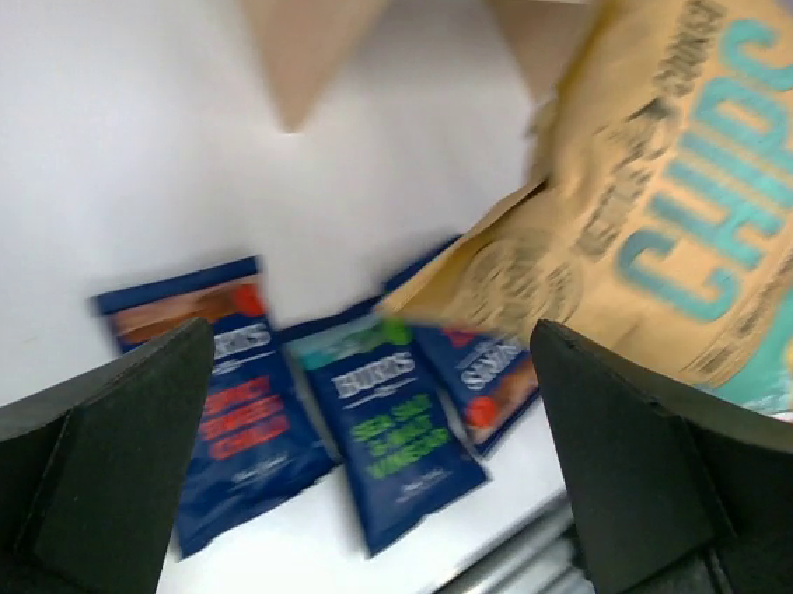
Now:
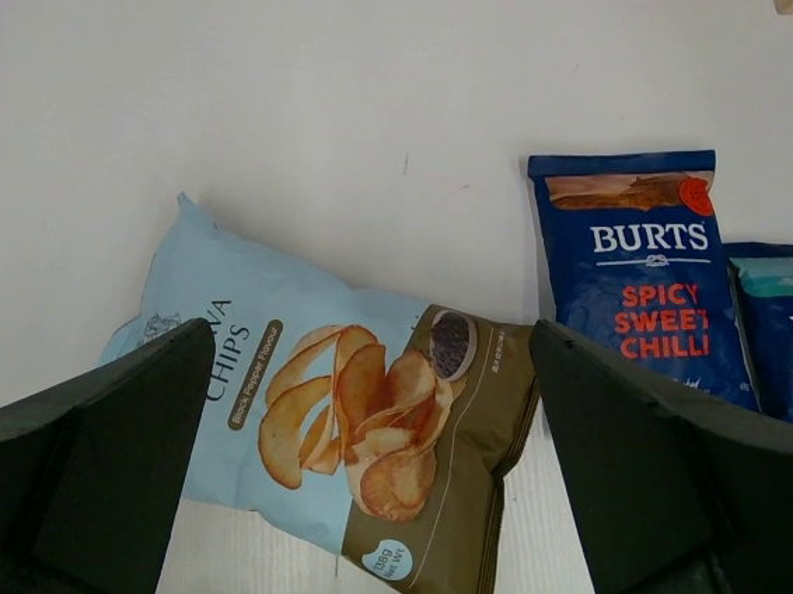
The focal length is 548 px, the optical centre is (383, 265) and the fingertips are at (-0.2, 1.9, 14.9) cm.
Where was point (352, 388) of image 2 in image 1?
out of view
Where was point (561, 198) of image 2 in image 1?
[131, 332]
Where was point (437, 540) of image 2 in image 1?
out of view
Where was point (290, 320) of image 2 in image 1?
out of view
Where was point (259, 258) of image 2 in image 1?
out of view
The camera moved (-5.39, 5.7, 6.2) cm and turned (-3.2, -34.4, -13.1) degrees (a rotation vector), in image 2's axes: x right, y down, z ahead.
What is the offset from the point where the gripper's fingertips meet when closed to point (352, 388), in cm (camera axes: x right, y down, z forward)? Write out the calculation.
Same point in image 1: out of view, so can't triangulate
Depth ≈ 29.5 cm
Right of the camera = (x − centre x) × depth ÷ focal length = (352 − 383) × 29.5 ÷ 548 = -1.7 cm
Down from the camera = (y − centre y) × depth ÷ focal length = (388 − 265) × 29.5 ÷ 548 = 6.6 cm
From the fingertips = (right, down, depth) − fingertips = (-1.7, 6.6, 29.5) − (-0.2, 1.9, 14.9) = (-1.5, 4.7, 14.6) cm
Between the fingers? no
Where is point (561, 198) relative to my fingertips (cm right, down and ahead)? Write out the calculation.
Same point in image 1: (131, 332)
Lens distortion: small
Without the rotation = (131, 332) rotated by (3.2, 34.4, 13.1) degrees = (470, 279)
Shift in x = 470 − 561 = -91 px
Pixels from centre = 470 − 383 = 87 px
Depth = (focal length × move right − pixels from centre × move ahead) ÷ shift = (548 × (-5.39) − 87 × 6.2) ÷ (-91) = (-2953.72 − 539.4) ÷ (-91) = -3493.12 ÷ (-91) = 38.4 cm
Right of the camera = (x − centre x) × depth ÷ focal length = (561 − 383) × 38.4 ÷ 548 = 12.5 cm
Down from the camera = (y − centre y) × depth ÷ focal length = (198 − 265) × 38.4 ÷ 548 = -4.7 cm
From the fingertips = (right, down, depth) − fingertips = (12.5, -4.7, 38.4) − (-0.2, 1.9, 14.9) = (12.7, -6.6, 23.5) cm
Between the fingers? no
